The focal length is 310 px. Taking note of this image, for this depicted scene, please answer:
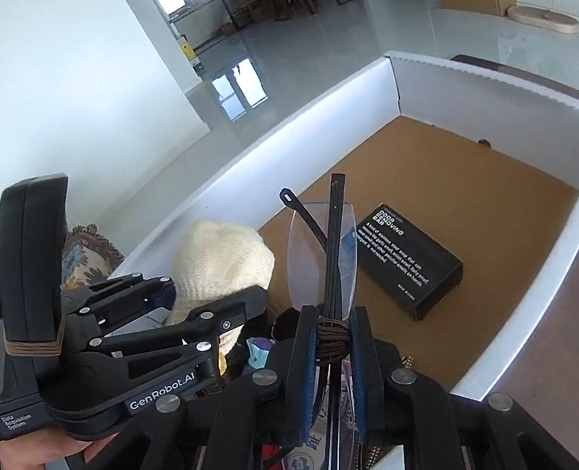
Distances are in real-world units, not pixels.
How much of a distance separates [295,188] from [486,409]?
1.089 ft

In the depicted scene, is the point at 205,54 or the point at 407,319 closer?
the point at 407,319

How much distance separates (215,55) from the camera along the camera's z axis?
11.668 feet

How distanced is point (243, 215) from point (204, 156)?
1596 mm

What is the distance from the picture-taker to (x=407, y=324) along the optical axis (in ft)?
0.768

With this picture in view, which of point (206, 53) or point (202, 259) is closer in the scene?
point (202, 259)

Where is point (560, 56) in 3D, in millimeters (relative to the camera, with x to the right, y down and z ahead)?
(1558, -1089, 1097)

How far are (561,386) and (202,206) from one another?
0.364 meters

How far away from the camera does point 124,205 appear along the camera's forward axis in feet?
6.174

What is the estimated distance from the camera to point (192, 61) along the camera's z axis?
10.321 feet

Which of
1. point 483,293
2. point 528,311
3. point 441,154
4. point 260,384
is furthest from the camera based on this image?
point 441,154

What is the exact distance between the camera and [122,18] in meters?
1.228

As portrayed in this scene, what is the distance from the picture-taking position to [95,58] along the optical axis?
127.6 centimetres

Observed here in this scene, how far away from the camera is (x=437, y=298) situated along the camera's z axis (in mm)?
222

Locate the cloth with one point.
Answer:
[218, 263]

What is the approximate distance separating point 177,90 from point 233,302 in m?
1.866

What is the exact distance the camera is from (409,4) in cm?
236.7

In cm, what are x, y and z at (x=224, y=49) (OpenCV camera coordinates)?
(-93.0, -243.5, 359.2)
